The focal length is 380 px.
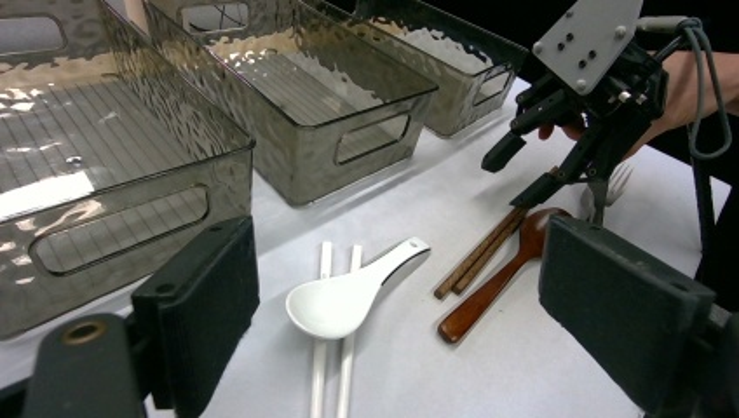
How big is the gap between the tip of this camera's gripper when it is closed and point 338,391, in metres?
0.136

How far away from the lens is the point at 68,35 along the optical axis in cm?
33.9

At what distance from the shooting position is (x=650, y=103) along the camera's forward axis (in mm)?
250

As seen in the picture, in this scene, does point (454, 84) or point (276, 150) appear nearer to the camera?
point (276, 150)

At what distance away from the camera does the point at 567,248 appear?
8.5 centimetres

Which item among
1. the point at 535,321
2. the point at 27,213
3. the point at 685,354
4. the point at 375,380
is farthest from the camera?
the point at 535,321

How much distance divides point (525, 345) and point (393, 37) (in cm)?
32.6

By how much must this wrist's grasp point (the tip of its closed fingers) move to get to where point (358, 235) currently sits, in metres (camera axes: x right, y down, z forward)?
(-0.018, 0.013, 0.181)

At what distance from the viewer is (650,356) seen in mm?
66

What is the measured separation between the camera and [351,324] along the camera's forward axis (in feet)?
0.713

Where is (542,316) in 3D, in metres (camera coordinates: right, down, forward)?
(0.127, 0.078, 0.276)

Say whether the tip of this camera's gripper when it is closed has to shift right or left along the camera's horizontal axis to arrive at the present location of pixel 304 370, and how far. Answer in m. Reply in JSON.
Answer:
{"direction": "left", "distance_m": 0.047}

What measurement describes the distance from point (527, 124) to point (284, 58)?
31.5 centimetres

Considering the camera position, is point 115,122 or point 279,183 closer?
point 279,183

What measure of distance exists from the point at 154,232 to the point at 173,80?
113mm

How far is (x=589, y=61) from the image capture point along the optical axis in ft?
0.756

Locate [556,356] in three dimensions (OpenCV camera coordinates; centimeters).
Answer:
(12.7, 9.9, 25.4)

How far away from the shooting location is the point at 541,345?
0.258 metres

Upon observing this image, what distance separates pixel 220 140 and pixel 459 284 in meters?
0.198

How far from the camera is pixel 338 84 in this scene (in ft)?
1.408

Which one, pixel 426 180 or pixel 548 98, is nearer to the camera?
pixel 548 98

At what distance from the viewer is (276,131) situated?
271 mm

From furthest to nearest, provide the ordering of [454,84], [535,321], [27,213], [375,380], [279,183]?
[454,84] → [279,183] → [535,321] → [375,380] → [27,213]

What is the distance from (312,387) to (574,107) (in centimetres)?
27.1

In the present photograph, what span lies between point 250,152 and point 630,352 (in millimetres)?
207

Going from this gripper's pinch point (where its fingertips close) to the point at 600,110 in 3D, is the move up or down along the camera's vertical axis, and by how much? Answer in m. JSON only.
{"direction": "up", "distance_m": 0.077}

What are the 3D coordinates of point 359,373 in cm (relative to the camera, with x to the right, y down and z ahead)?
(-0.5, 9.5, 22.0)
